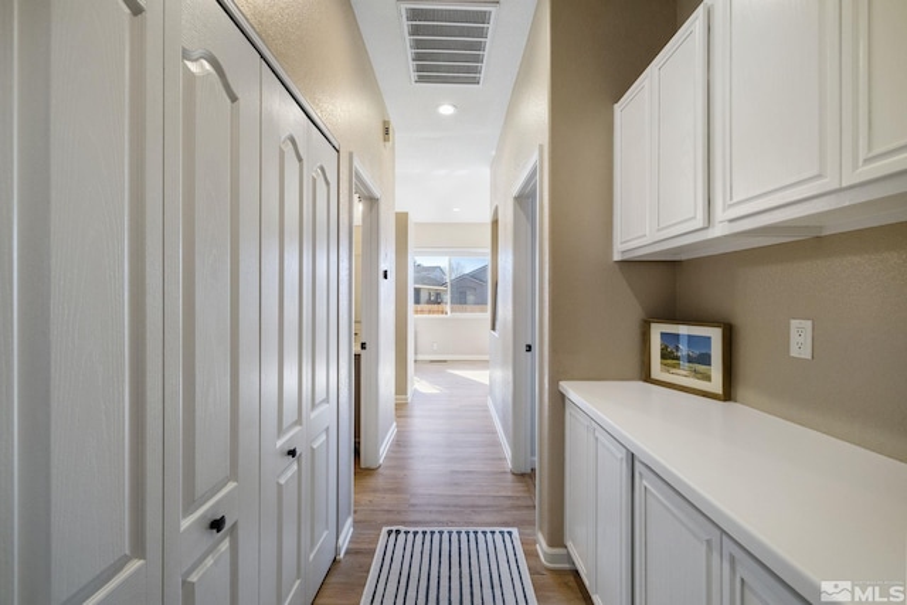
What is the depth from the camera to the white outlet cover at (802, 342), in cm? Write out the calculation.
Opposite edges: (801, 319), (801, 359)
Real size parallel to the image plane ≈ 12.6 cm
Size in pixels = 359 − 319 = 40 px
Focal length ≈ 410 px
Depth = focal length × real size ÷ size in pixels = 410 × 12.6 ÷ 40 = 129.2 cm
